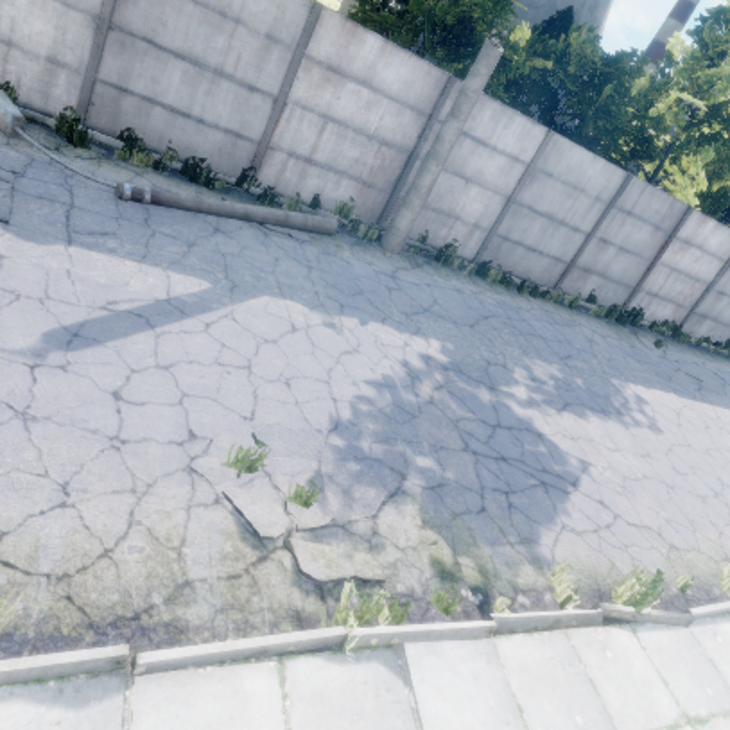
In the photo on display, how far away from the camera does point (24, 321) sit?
619cm

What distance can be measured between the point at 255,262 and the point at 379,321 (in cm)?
219

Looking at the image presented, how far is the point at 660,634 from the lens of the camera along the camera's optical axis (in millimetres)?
6425

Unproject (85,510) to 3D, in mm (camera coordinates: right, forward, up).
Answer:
(-2113, 4881, -1082)

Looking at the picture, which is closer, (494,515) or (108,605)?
(108,605)

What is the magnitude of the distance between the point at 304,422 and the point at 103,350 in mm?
2202

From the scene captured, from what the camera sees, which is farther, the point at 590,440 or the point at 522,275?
the point at 522,275

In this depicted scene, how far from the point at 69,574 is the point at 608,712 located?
4668 millimetres

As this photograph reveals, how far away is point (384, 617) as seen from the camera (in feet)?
16.6

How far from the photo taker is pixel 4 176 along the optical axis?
8.09 m

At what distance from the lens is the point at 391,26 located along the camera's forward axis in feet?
46.5

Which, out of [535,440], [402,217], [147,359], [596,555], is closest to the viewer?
[147,359]

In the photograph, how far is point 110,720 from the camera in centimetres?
390

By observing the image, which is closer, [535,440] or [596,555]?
[596,555]

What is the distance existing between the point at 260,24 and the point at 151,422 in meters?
7.78

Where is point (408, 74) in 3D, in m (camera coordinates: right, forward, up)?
(0.88, 11.02, 5.88)

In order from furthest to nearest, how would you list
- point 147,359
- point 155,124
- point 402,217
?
point 402,217, point 155,124, point 147,359

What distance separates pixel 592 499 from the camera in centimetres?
800

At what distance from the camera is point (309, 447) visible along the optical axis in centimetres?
641

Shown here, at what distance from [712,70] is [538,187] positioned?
643 centimetres

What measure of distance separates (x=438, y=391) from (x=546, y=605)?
132 inches

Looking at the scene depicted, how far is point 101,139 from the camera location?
10313mm

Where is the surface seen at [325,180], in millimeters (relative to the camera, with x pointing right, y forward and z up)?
(-804, 12093, 3975)
